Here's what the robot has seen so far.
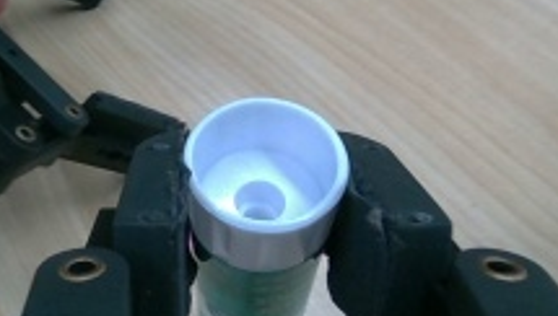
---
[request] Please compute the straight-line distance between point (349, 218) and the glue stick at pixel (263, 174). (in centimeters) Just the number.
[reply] 1.9
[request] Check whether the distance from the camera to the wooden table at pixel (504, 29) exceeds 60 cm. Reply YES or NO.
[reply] NO
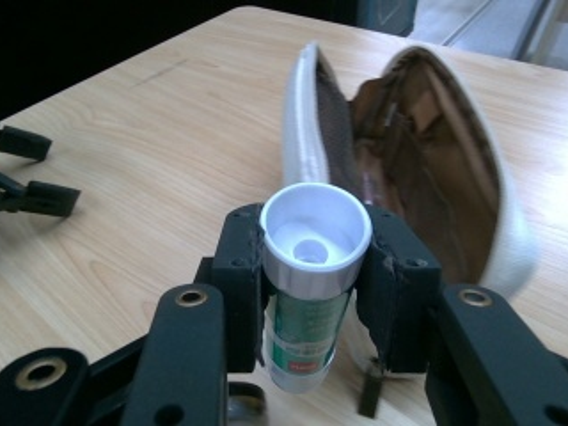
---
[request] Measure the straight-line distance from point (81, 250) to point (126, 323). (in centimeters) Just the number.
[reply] 8.1
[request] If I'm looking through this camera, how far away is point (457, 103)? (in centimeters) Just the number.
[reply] 21.2
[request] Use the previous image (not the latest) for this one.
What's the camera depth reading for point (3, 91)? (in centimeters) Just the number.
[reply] 14.1
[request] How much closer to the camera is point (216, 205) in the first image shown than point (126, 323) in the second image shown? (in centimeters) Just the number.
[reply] 15.8
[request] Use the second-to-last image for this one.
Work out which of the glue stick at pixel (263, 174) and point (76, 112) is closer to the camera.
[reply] glue stick at pixel (263, 174)
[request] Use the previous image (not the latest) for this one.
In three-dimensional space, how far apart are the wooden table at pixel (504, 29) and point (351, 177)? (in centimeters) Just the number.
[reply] 19.3
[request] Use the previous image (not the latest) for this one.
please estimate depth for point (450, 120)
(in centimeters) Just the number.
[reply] 22.2
